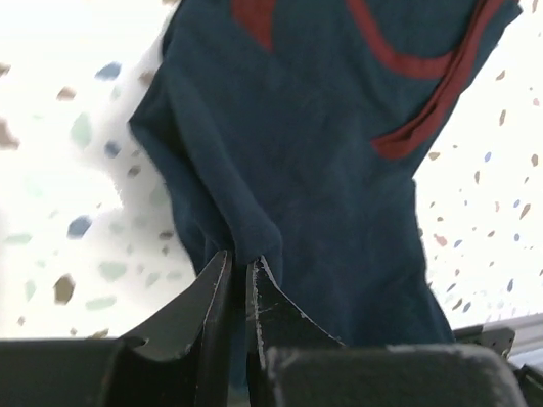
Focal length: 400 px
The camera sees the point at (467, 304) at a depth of 51 centimeters.
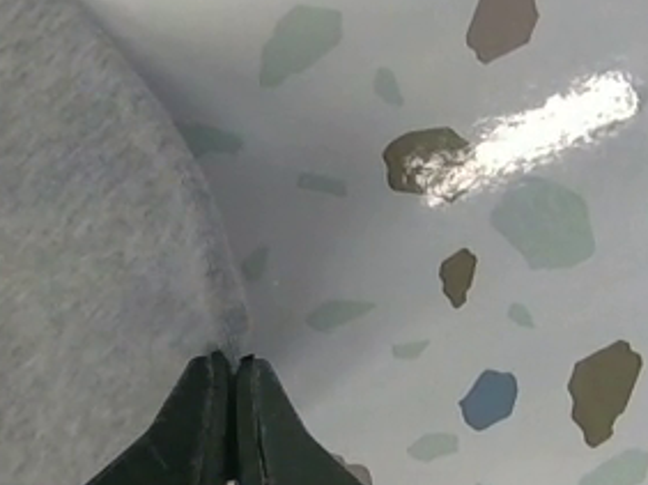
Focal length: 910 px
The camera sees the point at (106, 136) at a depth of 19 centimeters.
